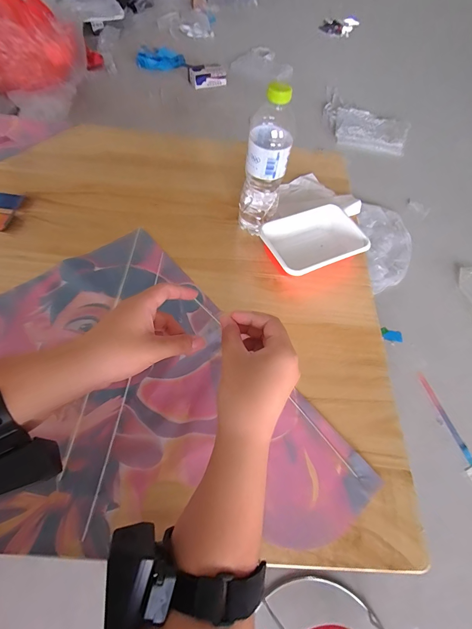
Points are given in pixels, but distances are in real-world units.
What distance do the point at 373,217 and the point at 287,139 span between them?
103.9cm

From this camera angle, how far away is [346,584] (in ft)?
2.360

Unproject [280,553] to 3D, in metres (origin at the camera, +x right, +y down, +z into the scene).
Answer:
(0.048, 0.257, 0.339)

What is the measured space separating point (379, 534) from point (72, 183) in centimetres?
70.6

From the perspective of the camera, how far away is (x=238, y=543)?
0.750 ft

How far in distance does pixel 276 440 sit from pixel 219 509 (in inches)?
6.59

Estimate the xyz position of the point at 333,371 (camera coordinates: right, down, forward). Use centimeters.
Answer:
(13.7, 8.0, 44.5)

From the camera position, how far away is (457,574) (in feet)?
2.466

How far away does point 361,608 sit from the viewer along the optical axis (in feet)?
2.242

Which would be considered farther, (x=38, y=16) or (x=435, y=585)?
(x=38, y=16)

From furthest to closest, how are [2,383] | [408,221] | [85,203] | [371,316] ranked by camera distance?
[408,221]
[85,203]
[371,316]
[2,383]

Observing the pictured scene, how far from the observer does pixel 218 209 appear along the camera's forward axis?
56.5 cm

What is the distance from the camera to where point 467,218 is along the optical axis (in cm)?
166.0

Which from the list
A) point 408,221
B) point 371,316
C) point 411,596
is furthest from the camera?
point 408,221

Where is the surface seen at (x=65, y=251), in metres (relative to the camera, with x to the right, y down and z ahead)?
(-0.276, -0.103, 0.510)

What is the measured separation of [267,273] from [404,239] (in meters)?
1.026

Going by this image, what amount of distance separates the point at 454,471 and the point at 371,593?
0.397m

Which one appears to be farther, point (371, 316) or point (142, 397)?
point (371, 316)

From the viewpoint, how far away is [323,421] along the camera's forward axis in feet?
1.351

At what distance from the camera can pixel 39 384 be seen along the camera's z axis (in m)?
0.252

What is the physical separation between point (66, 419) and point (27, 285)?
21.4cm

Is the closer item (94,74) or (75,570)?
(75,570)

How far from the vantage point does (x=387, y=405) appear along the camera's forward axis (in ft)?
1.404
